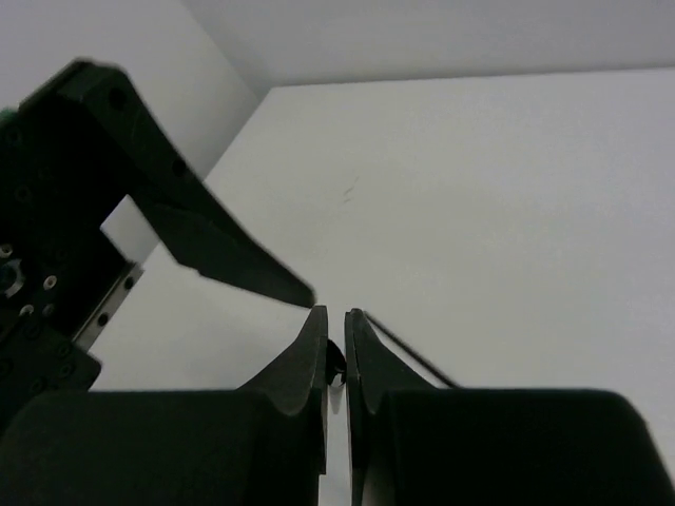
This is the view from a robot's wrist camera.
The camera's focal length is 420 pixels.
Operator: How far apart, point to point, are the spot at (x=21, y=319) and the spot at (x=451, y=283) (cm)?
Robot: My estimate is 35.8 centimeters.
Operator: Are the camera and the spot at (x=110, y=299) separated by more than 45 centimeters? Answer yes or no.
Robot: no
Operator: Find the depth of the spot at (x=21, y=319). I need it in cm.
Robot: That's 14.3 centimeters.
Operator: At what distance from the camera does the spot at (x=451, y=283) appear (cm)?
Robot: The camera is 42.4 centimeters from the spot at (x=451, y=283).
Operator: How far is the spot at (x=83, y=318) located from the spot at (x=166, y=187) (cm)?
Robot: Roughly 7.1 centimeters in a straight line.
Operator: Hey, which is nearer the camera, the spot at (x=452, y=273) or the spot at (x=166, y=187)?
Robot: The spot at (x=166, y=187) is closer.
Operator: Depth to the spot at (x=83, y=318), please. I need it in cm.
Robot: About 17.5 centimeters.
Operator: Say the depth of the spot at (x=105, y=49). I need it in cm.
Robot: That's 71.2 centimeters.
